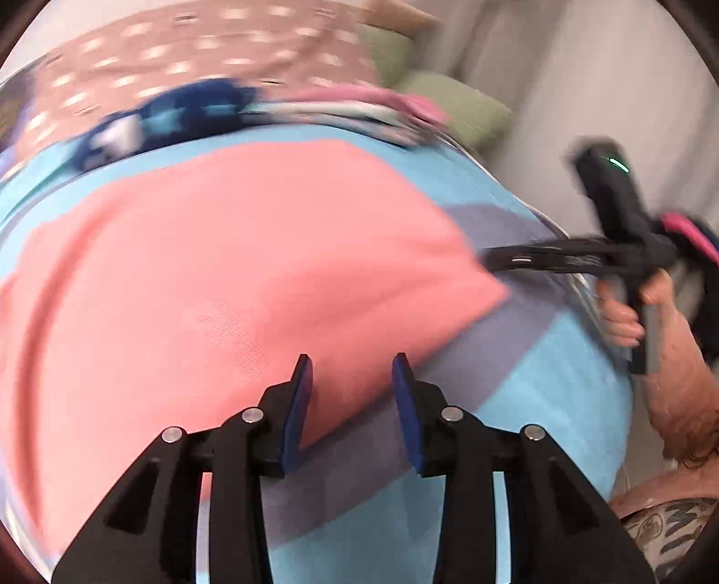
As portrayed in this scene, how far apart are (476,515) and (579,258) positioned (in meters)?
0.198

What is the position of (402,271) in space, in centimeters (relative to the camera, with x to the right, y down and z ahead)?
(3.0, -1.4, 19.3)

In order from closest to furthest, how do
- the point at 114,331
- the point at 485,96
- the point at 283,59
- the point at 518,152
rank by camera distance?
the point at 114,331 < the point at 283,59 < the point at 485,96 < the point at 518,152

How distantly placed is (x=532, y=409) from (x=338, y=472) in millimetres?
140

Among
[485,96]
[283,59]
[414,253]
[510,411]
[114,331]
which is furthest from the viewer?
[485,96]

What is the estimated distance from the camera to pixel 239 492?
0.046 metres

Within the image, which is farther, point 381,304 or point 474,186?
point 474,186

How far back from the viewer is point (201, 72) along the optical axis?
563mm

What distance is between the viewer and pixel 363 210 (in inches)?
9.09

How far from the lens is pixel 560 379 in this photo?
0.596ft

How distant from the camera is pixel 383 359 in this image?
5.88 inches

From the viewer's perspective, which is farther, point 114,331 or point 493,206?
point 493,206

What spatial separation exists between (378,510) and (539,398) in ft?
0.463

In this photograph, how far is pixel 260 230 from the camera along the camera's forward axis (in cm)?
19.2

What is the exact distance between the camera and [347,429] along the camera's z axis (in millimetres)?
124

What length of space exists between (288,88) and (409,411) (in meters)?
0.959

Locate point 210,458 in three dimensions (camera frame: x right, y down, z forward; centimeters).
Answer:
(-4.2, 4.8, 6.1)

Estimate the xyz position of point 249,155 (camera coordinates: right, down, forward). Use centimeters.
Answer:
(-11.6, -14.4, 25.5)

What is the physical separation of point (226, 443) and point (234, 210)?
7.27 inches

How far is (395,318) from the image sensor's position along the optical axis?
168mm

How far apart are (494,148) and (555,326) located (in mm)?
1185

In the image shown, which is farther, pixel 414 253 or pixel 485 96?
pixel 485 96

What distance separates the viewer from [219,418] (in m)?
0.106
